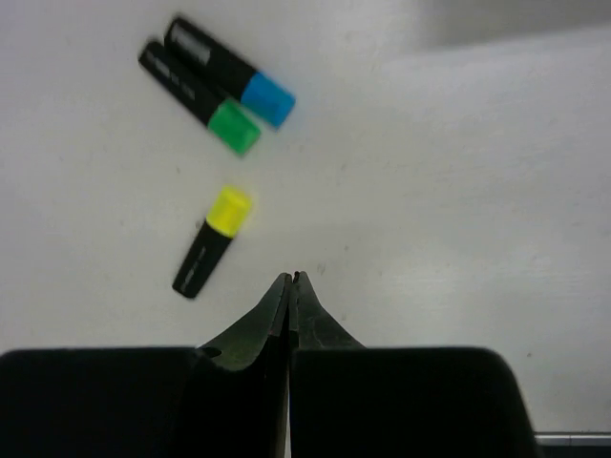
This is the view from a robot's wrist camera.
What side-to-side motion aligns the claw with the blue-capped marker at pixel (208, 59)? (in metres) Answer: Left: 0.06 metres.
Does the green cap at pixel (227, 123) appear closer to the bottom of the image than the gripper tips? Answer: No.
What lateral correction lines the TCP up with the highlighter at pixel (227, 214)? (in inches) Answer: Left: 2 inches.
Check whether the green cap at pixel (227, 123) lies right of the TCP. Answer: No.
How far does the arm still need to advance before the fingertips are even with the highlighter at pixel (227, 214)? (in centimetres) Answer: 12 centimetres.
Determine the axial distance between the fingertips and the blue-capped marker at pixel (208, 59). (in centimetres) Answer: 18 centimetres.
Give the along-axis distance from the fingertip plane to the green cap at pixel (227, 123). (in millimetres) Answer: 154 millimetres.
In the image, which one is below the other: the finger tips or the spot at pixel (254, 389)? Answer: The spot at pixel (254, 389).
